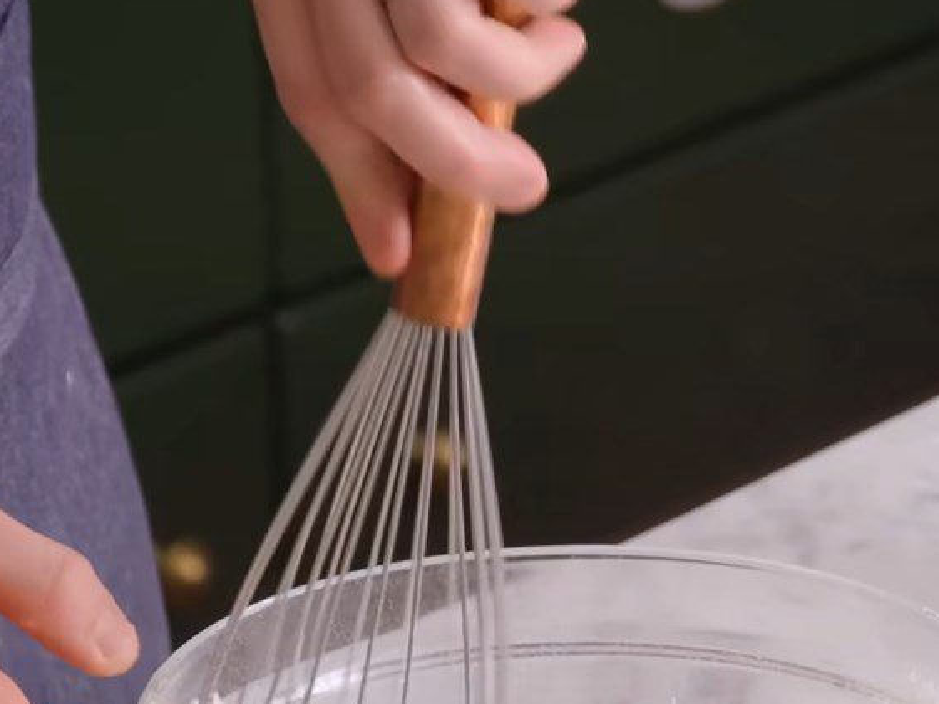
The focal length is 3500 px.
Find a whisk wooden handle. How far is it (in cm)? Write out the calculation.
Position in the image: (454, 229)
Opposite edges: (431, 323), (507, 2)
Size in the image = sqrt((507 - 431)^2 + (323 - 2)^2) = 330 px
Real size: about 8.3 cm
Depth = focal length * real size / size in the image = 3500 * 8.3 / 330 = 88.0 cm
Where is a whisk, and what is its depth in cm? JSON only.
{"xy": [384, 586], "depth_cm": 97.0}
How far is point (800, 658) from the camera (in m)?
1.036
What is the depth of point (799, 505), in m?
1.289
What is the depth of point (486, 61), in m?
0.886
